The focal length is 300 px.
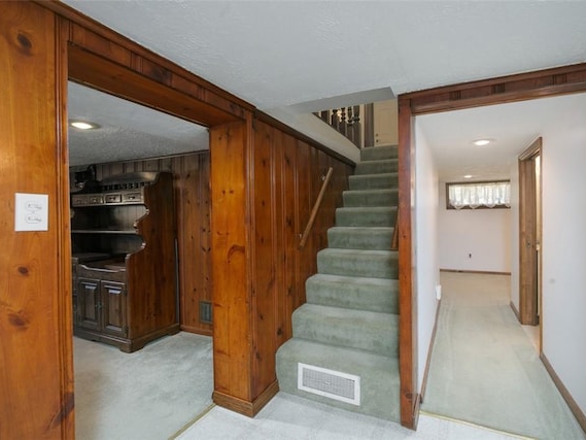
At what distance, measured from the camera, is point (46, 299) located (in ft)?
3.41

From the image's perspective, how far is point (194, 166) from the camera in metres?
3.53

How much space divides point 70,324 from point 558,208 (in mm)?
2952

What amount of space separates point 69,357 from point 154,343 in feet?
7.93

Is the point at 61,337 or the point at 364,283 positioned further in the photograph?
the point at 364,283

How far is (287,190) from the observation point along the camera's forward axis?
98.6 inches

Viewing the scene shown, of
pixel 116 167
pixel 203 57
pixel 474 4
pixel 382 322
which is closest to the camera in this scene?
pixel 474 4

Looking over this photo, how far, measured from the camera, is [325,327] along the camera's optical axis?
239cm

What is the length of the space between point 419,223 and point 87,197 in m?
3.67

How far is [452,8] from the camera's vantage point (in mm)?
1033

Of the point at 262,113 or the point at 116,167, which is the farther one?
the point at 116,167

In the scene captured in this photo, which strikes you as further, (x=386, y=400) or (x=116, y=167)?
(x=116, y=167)

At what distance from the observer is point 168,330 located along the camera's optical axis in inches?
136

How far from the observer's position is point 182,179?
3602 mm

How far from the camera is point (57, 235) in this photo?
1.07 metres

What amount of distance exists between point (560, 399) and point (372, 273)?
5.06ft

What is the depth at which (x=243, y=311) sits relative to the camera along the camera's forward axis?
203 centimetres

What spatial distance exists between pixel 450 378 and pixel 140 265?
10.1ft

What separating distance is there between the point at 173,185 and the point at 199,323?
5.32 feet

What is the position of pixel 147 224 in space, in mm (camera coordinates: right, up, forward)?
(-1537, -44, 3291)

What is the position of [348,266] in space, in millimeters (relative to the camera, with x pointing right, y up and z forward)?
(538, -444, 2859)

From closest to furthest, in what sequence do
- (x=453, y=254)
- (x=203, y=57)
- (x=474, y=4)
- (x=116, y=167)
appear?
1. (x=474, y=4)
2. (x=203, y=57)
3. (x=116, y=167)
4. (x=453, y=254)

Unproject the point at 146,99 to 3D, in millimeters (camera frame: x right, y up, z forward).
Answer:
(-766, 635, 1629)
